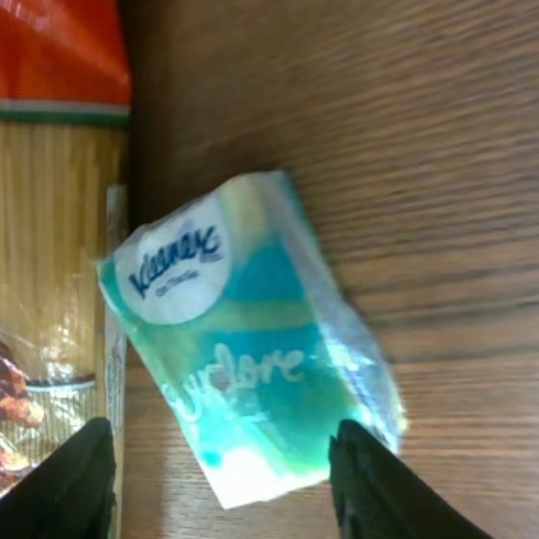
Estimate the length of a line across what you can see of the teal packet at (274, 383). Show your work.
Real span ~ 7.3 cm
Opposite edges: (181, 210), (326, 479)
Span in the image = sqrt((326 - 181)**2 + (479 - 210)**2) = 306 px
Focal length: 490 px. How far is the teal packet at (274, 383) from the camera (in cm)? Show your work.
Distance = focal length * real span / span in the image = 490 * 7.3 / 306 = 11.7 cm
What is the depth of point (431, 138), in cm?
11.8
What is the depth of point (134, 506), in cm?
18.6
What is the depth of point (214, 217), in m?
0.112
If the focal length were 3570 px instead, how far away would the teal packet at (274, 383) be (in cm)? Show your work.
Distance = focal length * real span / span in the image = 3570 * 7.3 / 306 = 85.2 cm
